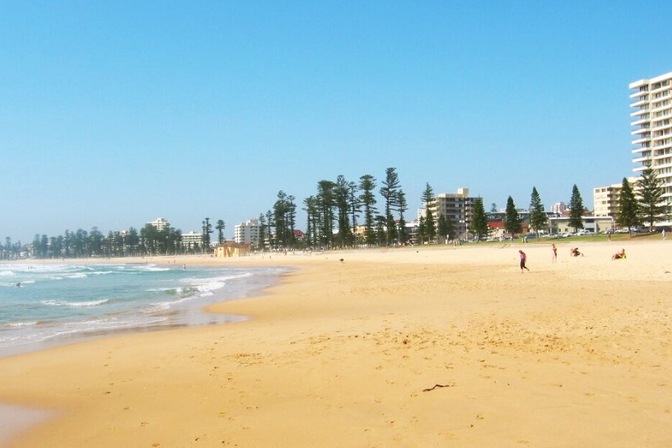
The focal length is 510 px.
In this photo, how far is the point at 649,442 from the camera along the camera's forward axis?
429cm

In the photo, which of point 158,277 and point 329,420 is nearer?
point 329,420

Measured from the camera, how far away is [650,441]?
4.30 meters

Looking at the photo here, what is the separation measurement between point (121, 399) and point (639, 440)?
6025mm

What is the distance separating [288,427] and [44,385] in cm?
497

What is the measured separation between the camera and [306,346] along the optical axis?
9436mm

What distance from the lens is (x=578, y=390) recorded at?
225 inches

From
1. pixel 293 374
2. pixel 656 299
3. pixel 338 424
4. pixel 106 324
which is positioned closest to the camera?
pixel 338 424

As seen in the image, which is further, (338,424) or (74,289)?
(74,289)

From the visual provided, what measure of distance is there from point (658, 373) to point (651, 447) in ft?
7.79

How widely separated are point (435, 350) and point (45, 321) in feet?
45.3

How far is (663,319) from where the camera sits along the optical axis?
373 inches

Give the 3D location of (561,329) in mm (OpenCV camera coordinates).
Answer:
(4014, 1889, 9191)

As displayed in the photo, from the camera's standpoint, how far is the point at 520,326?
9.76m

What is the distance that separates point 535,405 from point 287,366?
3.84 metres

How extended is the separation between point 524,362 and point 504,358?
1.07 ft

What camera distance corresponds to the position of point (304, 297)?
68.1 ft

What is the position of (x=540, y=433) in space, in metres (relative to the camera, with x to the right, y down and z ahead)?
(1.82, 1.87, 4.60)

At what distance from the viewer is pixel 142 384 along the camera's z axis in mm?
7609

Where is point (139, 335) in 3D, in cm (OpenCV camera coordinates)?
(-493, 280, 1262)

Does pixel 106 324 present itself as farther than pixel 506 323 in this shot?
Yes

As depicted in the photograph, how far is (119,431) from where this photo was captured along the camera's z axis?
559cm

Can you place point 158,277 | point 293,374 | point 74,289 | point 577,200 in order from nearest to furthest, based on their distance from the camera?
point 293,374
point 74,289
point 158,277
point 577,200
